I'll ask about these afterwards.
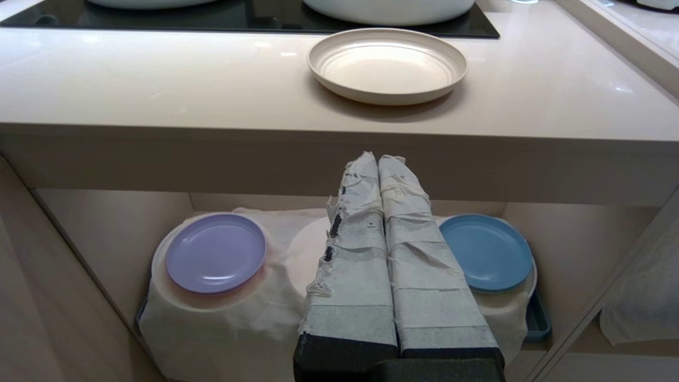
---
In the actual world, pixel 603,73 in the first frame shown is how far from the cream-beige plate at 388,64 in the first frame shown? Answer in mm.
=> around 297 mm
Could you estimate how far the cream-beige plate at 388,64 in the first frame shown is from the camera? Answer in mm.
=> around 532 mm
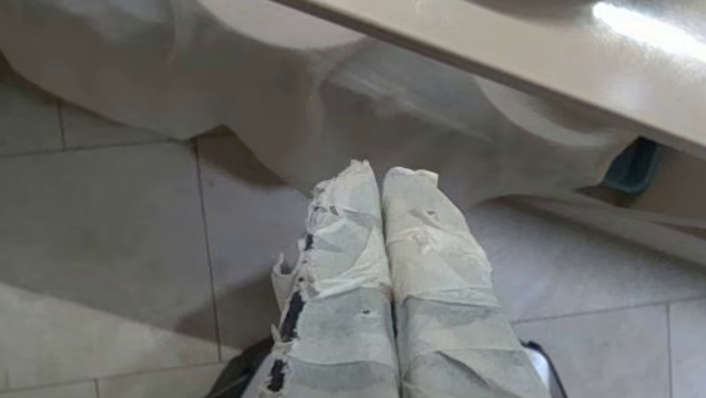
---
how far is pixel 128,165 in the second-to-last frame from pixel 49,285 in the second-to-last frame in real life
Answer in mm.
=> around 250 mm
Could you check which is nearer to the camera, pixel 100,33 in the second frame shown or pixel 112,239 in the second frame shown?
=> pixel 100,33 in the second frame shown
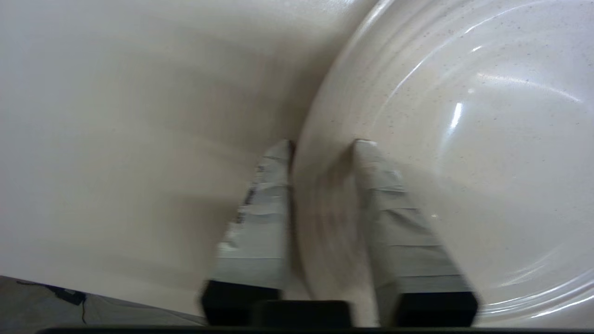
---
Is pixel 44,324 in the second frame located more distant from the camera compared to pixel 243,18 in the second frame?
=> yes
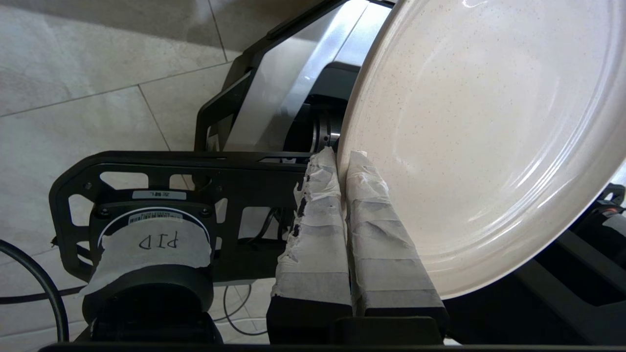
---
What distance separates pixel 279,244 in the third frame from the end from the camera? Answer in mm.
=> around 1203 mm
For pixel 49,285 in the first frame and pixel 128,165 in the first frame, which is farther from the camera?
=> pixel 49,285 in the first frame
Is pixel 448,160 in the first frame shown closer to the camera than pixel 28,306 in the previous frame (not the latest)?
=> yes
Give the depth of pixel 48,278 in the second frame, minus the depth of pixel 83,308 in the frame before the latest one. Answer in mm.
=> -213 mm
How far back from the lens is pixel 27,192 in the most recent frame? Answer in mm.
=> around 688 mm
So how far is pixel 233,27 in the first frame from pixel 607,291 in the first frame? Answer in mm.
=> around 730 mm
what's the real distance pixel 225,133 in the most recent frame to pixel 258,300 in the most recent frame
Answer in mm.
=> around 749 mm
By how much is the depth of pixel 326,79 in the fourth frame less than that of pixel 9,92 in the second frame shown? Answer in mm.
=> 638 mm
